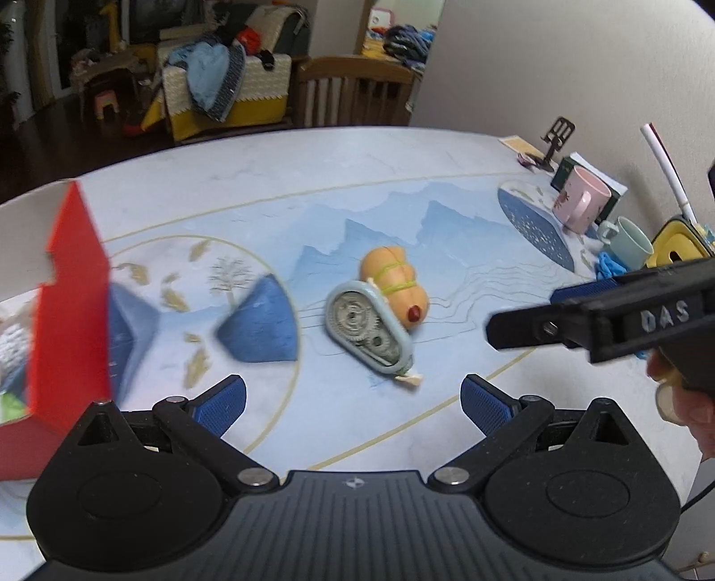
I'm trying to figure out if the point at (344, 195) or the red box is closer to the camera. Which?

the red box

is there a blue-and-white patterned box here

no

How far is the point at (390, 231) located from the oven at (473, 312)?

not visible

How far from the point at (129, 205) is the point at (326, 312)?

0.295 meters

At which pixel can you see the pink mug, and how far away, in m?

(581, 206), 0.417 meters

